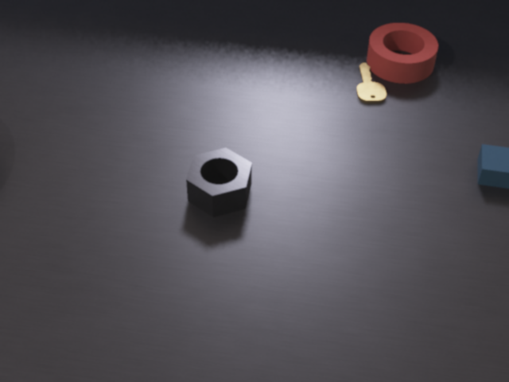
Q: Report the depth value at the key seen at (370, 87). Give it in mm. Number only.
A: 603
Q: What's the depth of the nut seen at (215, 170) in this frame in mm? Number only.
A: 531
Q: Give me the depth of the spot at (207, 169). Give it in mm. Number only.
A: 527
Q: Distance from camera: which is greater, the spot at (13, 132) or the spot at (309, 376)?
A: spot at (13, 132)
